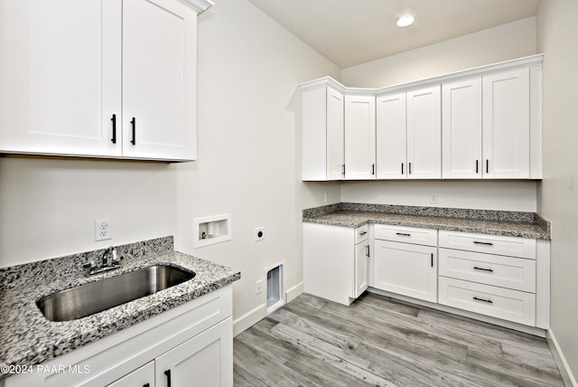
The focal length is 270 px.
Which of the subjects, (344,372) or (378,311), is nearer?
(344,372)

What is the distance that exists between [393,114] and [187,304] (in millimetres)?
2974

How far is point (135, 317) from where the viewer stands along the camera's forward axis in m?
1.04

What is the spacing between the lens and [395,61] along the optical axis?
3.52 m

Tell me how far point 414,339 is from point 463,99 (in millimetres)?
2360

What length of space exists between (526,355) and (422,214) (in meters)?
1.63

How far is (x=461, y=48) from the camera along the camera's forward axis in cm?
307

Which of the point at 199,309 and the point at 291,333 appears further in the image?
the point at 291,333

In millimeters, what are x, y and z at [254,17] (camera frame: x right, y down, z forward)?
(-319, -1611, 2473)

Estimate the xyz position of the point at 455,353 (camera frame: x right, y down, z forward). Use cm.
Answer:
(128, 123, 206)

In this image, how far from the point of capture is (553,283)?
6.97 feet

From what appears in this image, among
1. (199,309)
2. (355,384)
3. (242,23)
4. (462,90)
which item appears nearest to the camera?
(199,309)

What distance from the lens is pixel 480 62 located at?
297cm

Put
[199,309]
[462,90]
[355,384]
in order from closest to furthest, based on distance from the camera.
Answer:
1. [199,309]
2. [355,384]
3. [462,90]

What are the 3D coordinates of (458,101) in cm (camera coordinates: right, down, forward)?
(176, -95, 280)

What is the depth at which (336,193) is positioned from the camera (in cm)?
386

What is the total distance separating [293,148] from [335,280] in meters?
1.52

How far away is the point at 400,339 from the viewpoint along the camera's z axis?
88.8 inches

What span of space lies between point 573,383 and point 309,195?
8.12ft

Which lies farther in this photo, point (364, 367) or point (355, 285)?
point (355, 285)

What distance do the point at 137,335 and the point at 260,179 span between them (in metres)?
1.70

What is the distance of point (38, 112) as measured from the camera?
3.54ft

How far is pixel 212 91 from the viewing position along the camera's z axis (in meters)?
2.11
